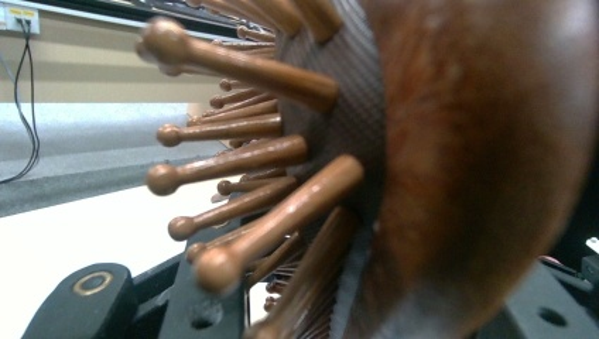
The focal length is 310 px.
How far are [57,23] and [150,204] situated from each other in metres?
1.128

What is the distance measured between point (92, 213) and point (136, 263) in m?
0.107

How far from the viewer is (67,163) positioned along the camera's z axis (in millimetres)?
1431

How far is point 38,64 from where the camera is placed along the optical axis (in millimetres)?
1137

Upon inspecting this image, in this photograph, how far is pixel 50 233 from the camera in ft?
1.101

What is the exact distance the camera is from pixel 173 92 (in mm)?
1537

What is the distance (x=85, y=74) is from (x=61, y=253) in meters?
1.226

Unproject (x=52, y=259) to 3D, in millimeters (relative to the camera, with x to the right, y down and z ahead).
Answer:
(-249, 91, 307)

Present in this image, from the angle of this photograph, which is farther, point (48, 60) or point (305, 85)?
point (48, 60)

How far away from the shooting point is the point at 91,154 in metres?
1.550

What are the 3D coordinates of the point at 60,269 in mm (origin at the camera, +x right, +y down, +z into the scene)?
(-236, 98, 300)

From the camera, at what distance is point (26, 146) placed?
127.5 cm

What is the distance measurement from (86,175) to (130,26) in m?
0.703

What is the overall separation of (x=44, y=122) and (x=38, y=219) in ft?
4.210

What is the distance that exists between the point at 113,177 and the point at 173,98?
0.480 m

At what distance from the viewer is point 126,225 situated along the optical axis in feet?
1.228

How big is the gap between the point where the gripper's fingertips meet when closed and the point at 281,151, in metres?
0.044

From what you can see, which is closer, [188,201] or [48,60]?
[188,201]

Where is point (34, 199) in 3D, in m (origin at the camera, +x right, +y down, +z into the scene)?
(-1.053, 0.120, 1.209)

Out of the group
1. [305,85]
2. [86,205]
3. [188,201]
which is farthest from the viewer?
[188,201]

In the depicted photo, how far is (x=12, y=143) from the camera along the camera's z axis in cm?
124.1

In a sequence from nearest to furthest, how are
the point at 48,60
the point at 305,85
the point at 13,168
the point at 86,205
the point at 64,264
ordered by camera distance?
the point at 305,85 < the point at 64,264 < the point at 86,205 < the point at 48,60 < the point at 13,168

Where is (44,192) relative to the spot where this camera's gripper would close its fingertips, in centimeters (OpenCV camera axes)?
(-106.1, 9.4, 114.1)

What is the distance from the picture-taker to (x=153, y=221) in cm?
39.2

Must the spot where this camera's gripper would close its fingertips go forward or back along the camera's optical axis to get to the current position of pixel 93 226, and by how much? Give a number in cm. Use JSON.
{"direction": "forward", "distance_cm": 24.9}

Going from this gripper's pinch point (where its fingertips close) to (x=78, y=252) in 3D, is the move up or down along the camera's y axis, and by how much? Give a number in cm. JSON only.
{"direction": "down", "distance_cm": 8.6}

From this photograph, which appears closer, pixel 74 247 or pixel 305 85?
pixel 305 85
